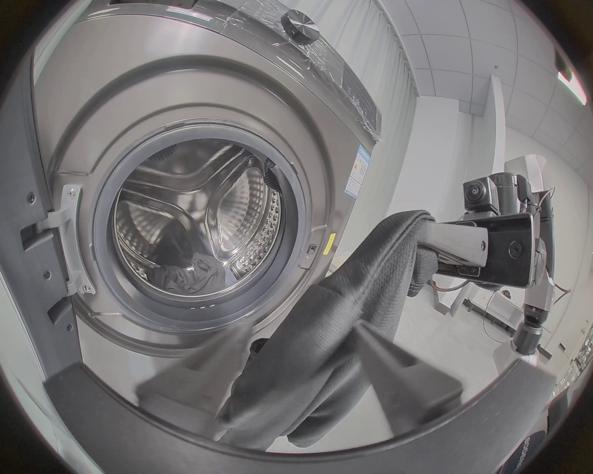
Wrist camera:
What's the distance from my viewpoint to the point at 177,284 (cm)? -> Close to 33.4 cm.
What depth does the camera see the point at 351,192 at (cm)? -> The camera is 34.7 cm from the point at 351,192.
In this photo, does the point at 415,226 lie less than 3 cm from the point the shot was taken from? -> Nope.
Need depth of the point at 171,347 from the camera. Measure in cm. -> It's roughly 20.5 cm from the lens.
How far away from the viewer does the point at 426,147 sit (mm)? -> The camera is 1828 mm from the point at 426,147.
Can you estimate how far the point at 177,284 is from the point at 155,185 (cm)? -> It comes to 26.0 cm.
